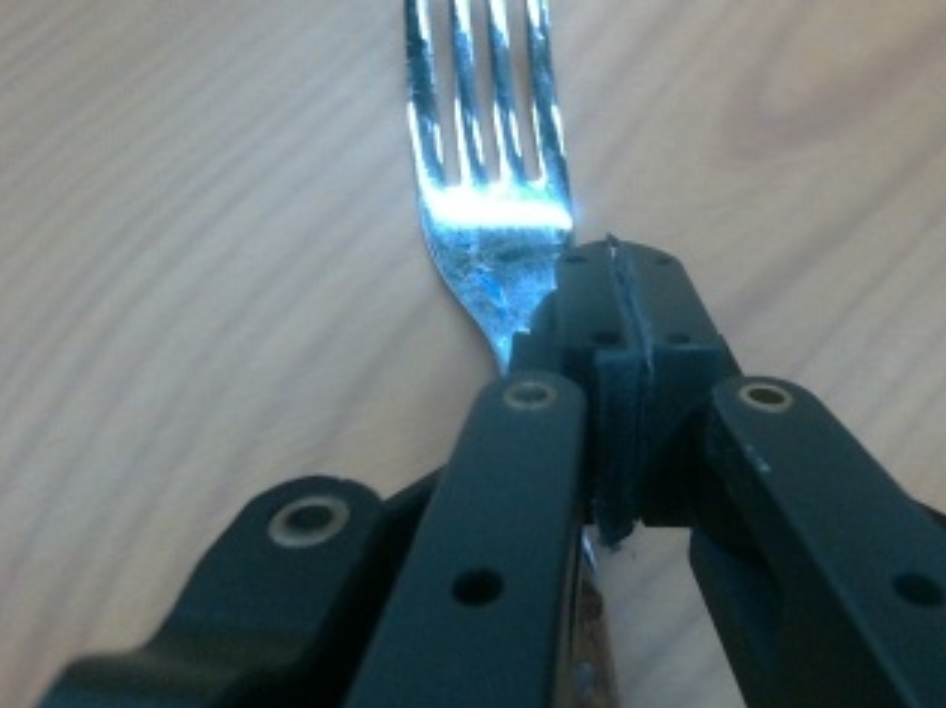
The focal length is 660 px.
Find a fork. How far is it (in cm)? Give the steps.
Pixel: (492, 191)
Edges: (419, 191), (563, 174)
Span in the image = sqrt((563 - 419)**2 + (191 - 174)**2) = 145 px
True span ~ 2.3 cm
Depth = focal length * true span / span in the image = 660 * 2.3 / 145 = 10.5 cm
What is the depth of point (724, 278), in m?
0.113
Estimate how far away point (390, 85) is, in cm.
10.2
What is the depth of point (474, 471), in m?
0.065
